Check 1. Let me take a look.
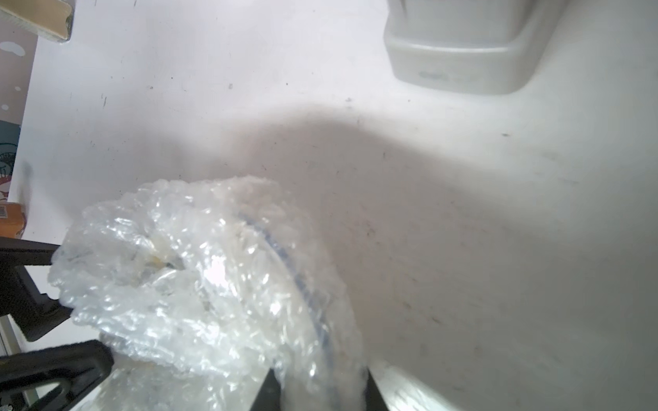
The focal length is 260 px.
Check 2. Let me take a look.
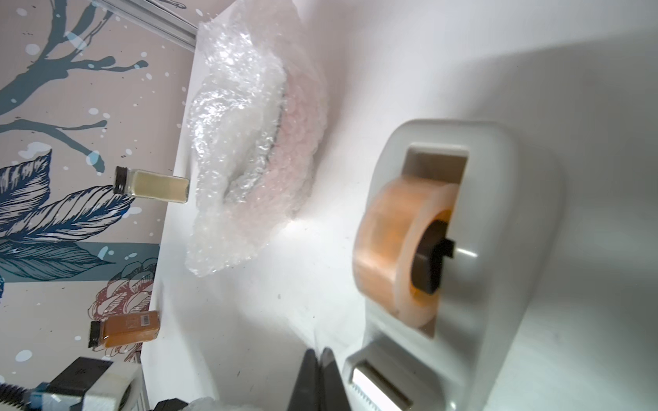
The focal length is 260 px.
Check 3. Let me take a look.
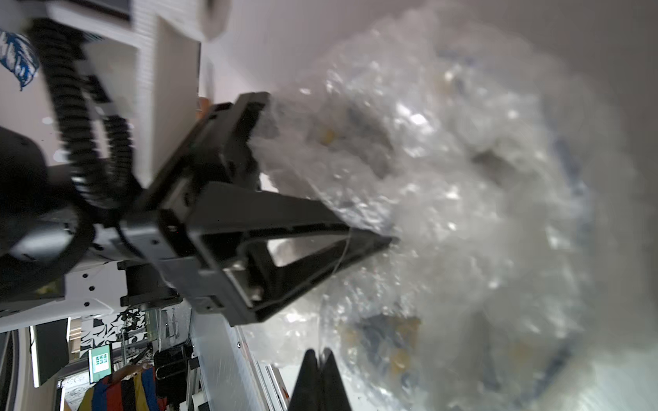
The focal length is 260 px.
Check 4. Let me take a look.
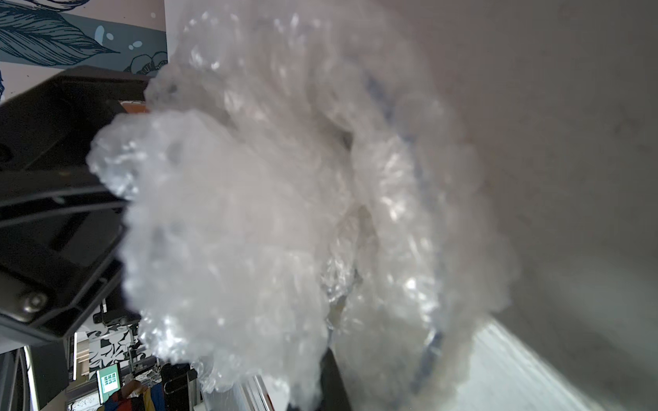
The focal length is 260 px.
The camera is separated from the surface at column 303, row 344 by 7.2 centimetres.
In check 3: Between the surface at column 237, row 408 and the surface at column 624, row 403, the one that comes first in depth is the surface at column 624, row 403.
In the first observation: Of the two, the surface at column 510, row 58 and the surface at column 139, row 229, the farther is the surface at column 139, row 229.
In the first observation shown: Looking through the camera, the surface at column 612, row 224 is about 8.5 centimetres away.
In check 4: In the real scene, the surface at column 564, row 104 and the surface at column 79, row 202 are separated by 14.3 centimetres, point to point.
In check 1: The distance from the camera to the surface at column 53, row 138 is 32.9 centimetres.
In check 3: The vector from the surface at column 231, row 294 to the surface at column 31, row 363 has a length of 105.8 centimetres.
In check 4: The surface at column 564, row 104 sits 7.2 centimetres from the camera.
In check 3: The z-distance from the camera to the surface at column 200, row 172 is 11.7 centimetres.
